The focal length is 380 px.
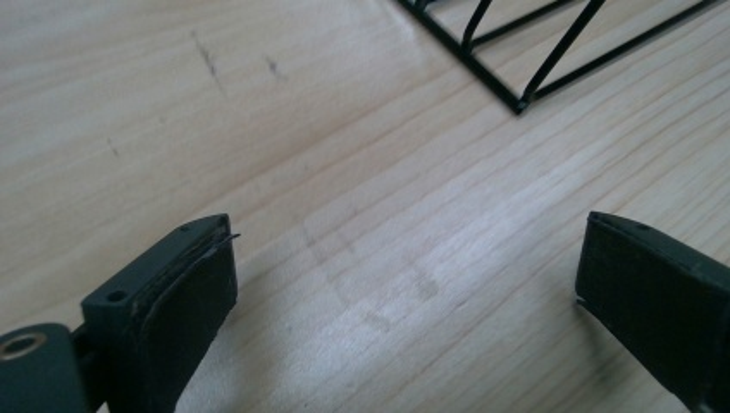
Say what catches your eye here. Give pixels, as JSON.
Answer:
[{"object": "wire rack", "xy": [522, 78]}]

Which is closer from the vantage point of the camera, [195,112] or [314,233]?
[314,233]

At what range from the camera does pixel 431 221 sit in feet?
0.373

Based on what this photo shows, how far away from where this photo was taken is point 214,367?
98 millimetres

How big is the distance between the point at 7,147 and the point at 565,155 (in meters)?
0.196

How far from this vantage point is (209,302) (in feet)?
0.252

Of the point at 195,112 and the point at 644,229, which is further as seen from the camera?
the point at 195,112

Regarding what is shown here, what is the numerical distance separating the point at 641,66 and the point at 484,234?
9.5 centimetres

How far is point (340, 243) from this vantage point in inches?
4.40

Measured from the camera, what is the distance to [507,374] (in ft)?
0.307

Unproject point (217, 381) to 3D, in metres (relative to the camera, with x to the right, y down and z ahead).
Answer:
(-0.038, 0.045, 0.096)

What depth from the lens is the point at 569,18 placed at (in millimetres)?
151

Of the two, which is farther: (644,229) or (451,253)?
(451,253)

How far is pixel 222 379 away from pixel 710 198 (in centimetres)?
15.0

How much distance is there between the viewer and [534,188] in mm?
117

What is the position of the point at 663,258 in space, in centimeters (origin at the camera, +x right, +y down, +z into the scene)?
(5.3, 0.9, 6.5)

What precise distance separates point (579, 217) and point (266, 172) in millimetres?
99

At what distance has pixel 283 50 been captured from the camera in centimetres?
15.0
